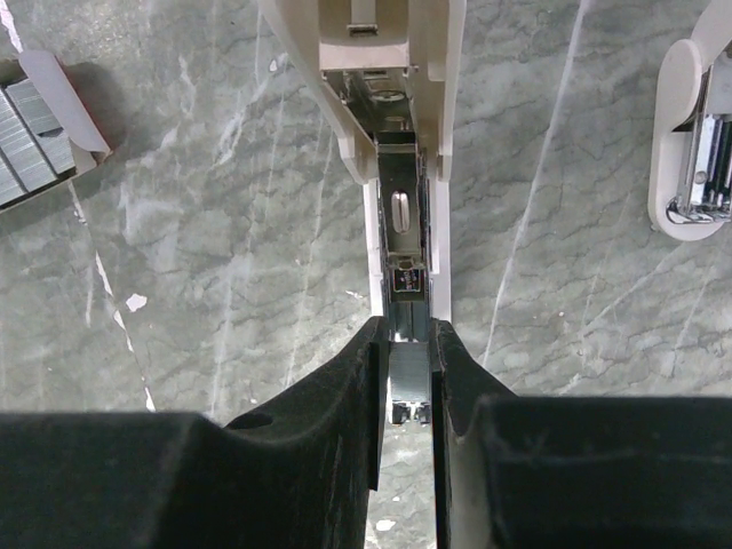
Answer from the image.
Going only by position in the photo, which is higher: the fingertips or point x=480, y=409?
the fingertips

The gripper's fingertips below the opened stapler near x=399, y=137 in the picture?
yes

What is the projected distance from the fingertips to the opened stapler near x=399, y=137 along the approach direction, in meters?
0.025 meters

